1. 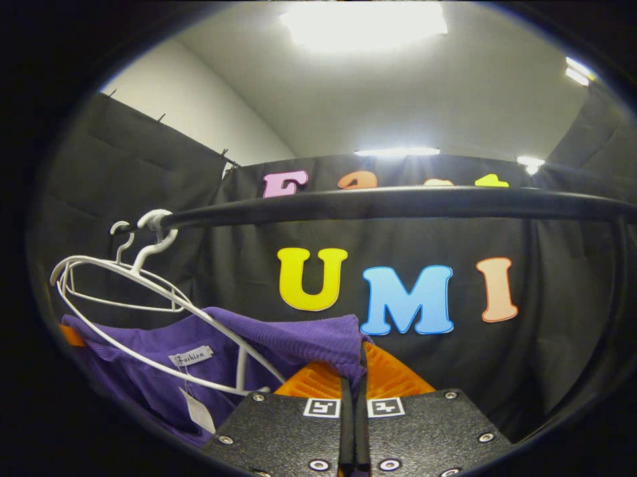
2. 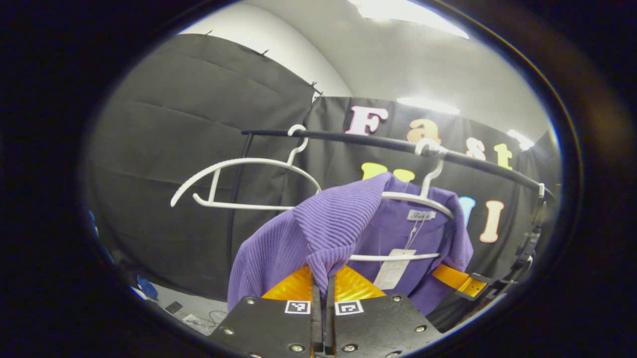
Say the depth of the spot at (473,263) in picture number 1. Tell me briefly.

The camera is 28.2 in from the spot at (473,263) in picture number 1.

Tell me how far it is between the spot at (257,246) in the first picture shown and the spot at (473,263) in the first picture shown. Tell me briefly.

~40.7 in

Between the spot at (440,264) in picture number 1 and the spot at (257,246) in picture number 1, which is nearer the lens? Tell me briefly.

It looks like the spot at (440,264) in picture number 1 is nearer.

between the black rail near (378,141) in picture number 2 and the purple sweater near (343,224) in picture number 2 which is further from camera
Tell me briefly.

The farther one is the black rail.

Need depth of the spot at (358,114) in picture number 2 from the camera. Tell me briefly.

It's 42.9 in away.

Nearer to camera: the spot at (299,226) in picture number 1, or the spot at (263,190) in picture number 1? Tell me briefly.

The spot at (299,226) in picture number 1 sits closer.

